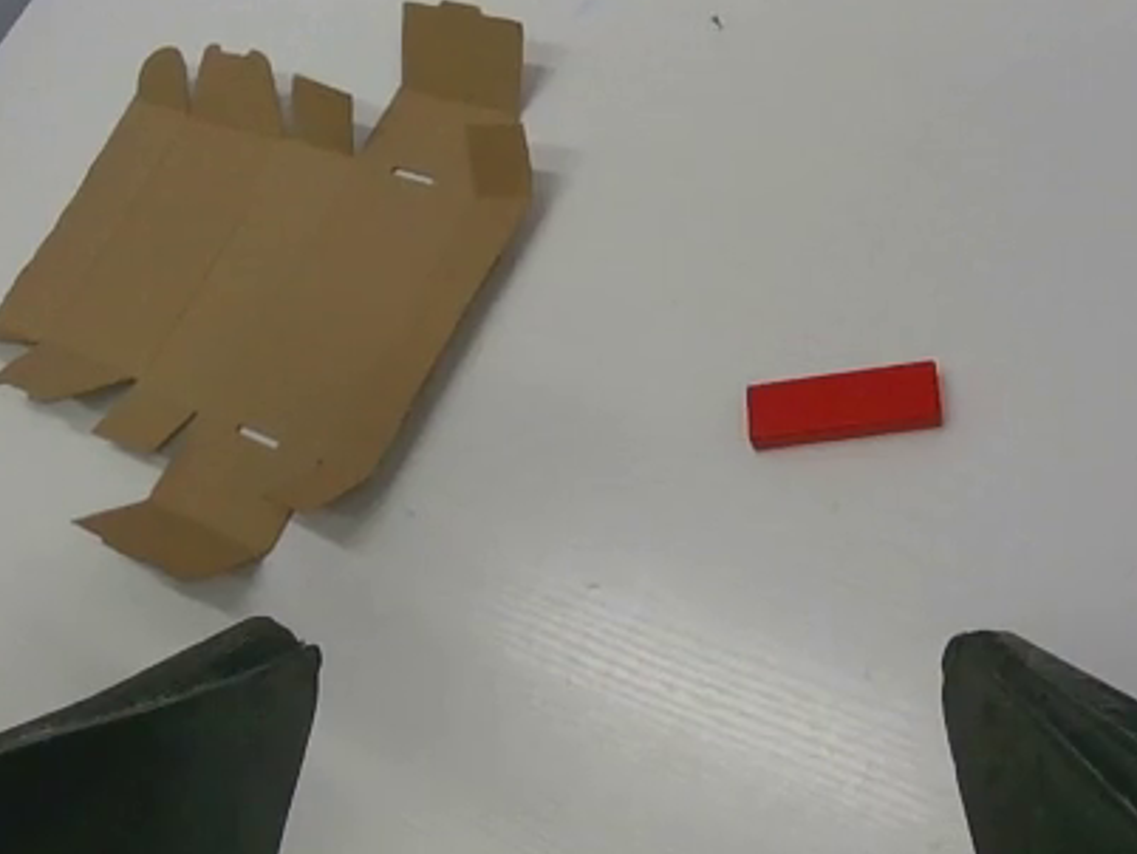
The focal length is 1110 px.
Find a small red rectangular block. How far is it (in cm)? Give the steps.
Pixel: (861, 402)
Edge pixels: (747, 417), (941, 393)
Size in pixels = sqrt((941 - 747)^2 + (417 - 393)^2) = 195 px
True size ≈ 8.7 cm
Depth = focal length * true size / size in pixels = 1110 * 8.7 / 195 = 49.5 cm
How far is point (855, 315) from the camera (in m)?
0.533
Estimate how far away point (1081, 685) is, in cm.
11.1
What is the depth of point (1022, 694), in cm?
11.9
